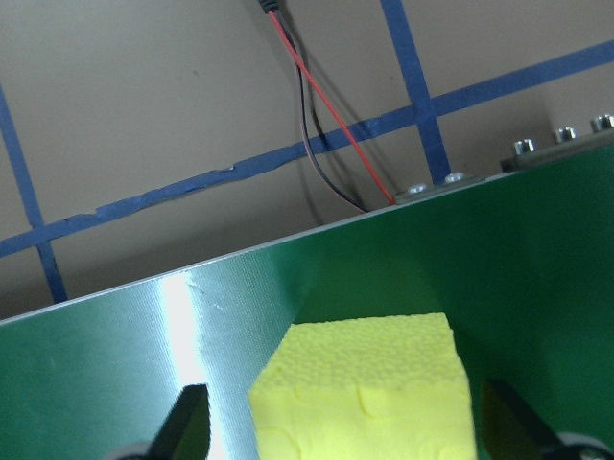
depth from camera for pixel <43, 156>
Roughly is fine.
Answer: 25 cm
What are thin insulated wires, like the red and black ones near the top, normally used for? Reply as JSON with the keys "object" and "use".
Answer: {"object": "red and black wires", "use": "carrying electrical power or signals"}
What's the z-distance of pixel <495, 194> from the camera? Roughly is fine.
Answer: 15 cm
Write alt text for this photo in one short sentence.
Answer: A yellow-green block sits against a dark green surface, with a blue-lined grid behind it.
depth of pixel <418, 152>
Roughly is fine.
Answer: 22 cm
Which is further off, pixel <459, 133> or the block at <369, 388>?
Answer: Pixel <459, 133>
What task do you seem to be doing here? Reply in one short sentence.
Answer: I seem to be moving in to grasp the yellow-green block between my gripper's fingers.
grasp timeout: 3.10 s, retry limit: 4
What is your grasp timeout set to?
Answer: 3.10 s
